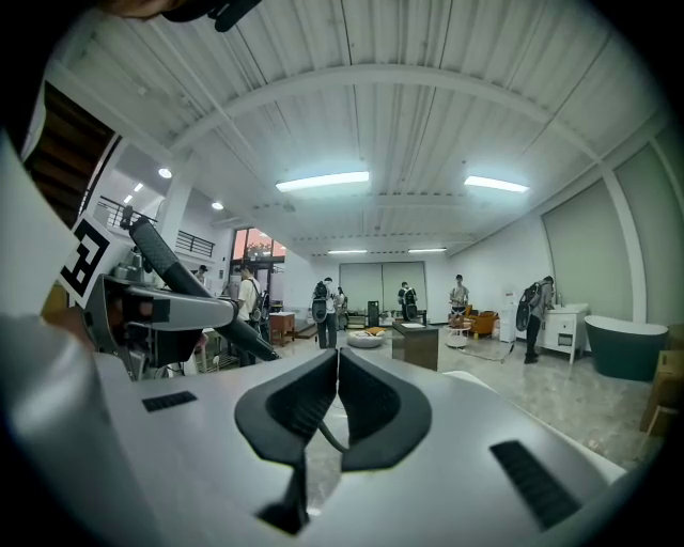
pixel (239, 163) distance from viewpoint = 176 centimetres
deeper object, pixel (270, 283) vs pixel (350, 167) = Pixel (270, 283)
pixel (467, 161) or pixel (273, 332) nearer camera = Pixel (467, 161)
